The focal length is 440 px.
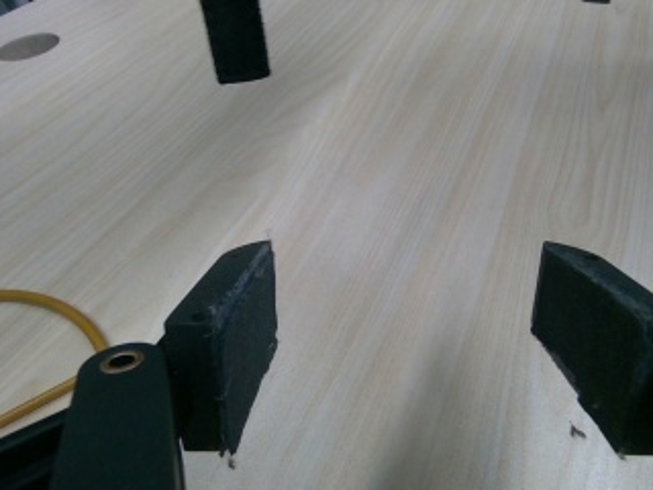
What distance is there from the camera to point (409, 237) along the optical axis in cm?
21.0

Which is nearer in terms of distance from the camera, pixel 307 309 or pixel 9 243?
pixel 307 309

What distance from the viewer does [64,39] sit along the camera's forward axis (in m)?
0.40

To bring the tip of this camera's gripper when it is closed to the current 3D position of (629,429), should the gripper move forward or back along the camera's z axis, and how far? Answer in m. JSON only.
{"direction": "back", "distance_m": 0.042}

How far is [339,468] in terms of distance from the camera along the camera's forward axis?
149 millimetres

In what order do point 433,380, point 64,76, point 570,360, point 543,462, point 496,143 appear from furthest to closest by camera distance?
point 64,76, point 496,143, point 433,380, point 543,462, point 570,360

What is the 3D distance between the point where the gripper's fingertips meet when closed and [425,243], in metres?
0.10

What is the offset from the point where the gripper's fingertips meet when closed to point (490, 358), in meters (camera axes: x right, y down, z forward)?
(0.044, 0.036, 0.054)

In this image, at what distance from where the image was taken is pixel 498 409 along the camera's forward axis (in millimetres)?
154

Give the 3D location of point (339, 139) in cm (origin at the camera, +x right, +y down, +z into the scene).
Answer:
(0.9, -6.3, 26.5)

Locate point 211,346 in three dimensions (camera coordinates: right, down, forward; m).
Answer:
(-0.018, 0.016, 0.072)

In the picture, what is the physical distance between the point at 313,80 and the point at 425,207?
0.475 feet

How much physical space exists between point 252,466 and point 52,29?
432 millimetres

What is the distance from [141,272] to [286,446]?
0.360ft

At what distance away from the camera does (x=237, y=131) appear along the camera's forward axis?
11.09 inches

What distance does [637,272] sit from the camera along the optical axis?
7.16 inches

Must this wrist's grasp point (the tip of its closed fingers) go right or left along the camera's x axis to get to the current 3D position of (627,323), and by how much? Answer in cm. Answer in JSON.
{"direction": "right", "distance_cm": 3.1}

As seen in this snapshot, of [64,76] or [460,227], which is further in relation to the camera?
[64,76]

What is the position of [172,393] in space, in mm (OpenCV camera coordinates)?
(-22, 22, 67)

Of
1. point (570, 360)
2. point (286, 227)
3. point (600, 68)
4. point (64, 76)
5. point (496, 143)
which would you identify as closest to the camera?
point (570, 360)

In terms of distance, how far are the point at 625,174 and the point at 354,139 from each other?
5.92 inches

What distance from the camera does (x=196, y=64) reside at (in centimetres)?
34.5

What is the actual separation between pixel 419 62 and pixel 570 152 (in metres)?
0.13

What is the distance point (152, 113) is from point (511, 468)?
290 millimetres

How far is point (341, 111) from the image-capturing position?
0.28 metres

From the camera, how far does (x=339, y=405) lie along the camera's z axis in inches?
6.40

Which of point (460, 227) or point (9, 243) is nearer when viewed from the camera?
point (460, 227)
